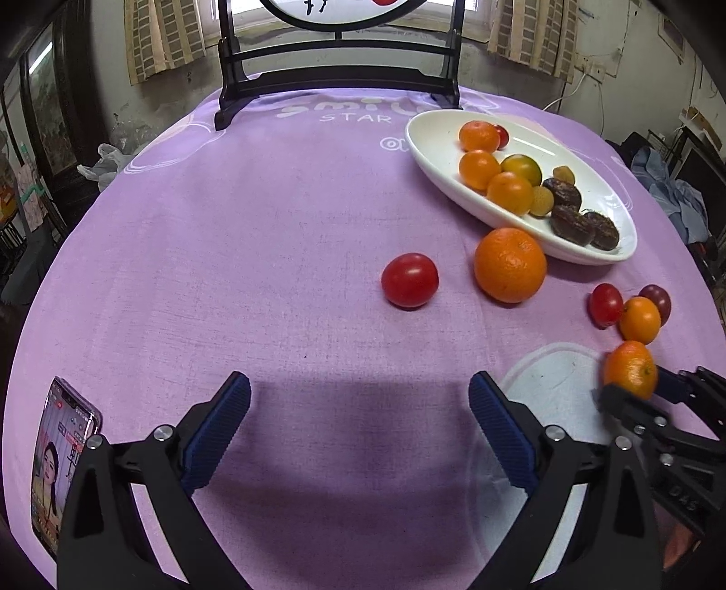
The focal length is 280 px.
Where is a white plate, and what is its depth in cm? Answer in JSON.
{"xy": [432, 132], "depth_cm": 25.0}
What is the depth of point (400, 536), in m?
0.09
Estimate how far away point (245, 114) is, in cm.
33.9
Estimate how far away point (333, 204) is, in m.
0.20
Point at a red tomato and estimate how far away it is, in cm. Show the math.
Location: (409, 279)
Edges: (383, 289), (437, 272)
Size in the image = √((437 − 383)² + (289 − 272)²) = 57 px
Real size ≈ 3.0 cm
Depth = focal length × real size ÷ size in the image = 280 × 3.0 ÷ 57 = 14.7 cm
